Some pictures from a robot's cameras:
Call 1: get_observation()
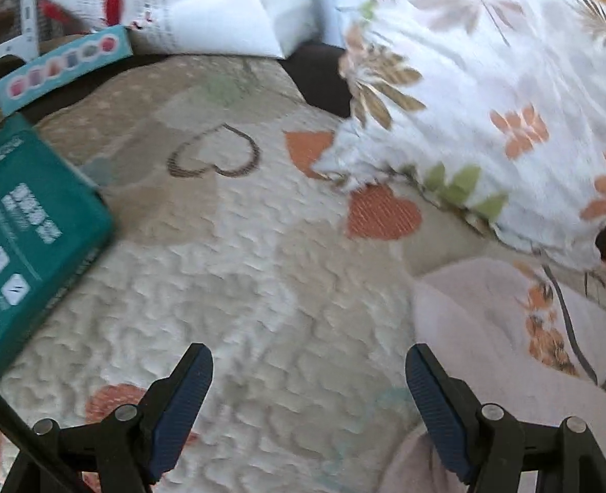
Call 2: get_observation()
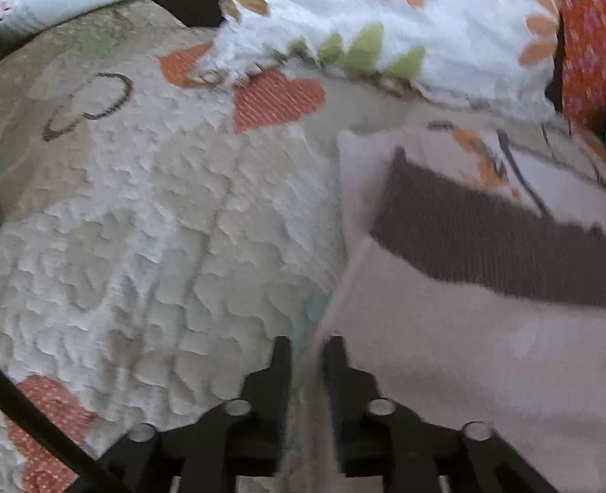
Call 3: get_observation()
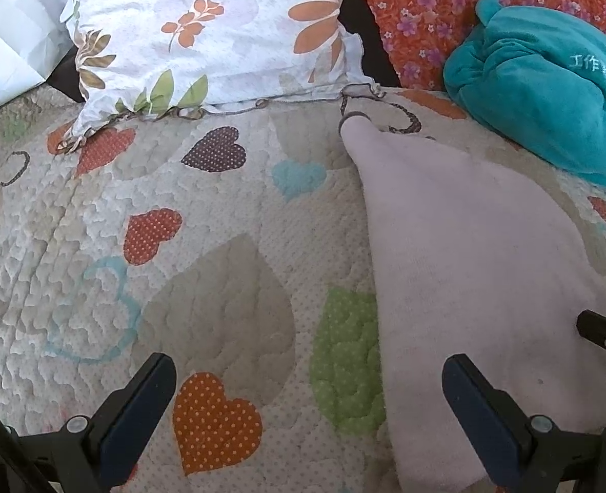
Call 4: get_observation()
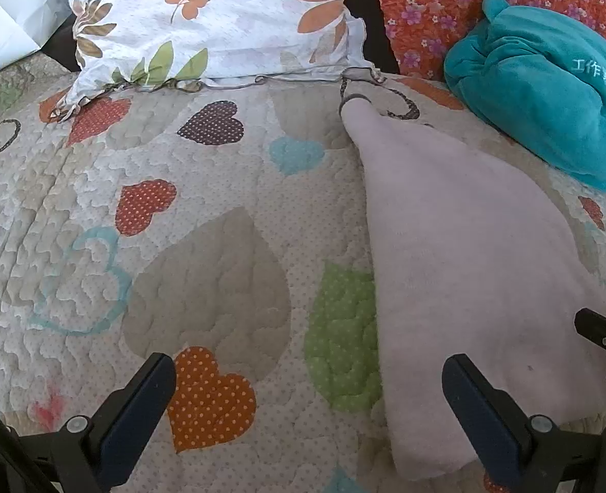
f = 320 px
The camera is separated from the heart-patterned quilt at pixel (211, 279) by 0.203 m.
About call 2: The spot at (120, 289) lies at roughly 0.160 m from the camera.
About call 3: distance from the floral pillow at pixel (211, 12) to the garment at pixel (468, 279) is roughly 0.394 m
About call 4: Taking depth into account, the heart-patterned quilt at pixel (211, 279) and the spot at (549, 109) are 0.413 m apart.
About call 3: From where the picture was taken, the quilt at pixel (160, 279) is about 0.221 m away.
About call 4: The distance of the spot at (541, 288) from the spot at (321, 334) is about 0.152 m.
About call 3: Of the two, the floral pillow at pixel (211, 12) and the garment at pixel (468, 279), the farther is the floral pillow.
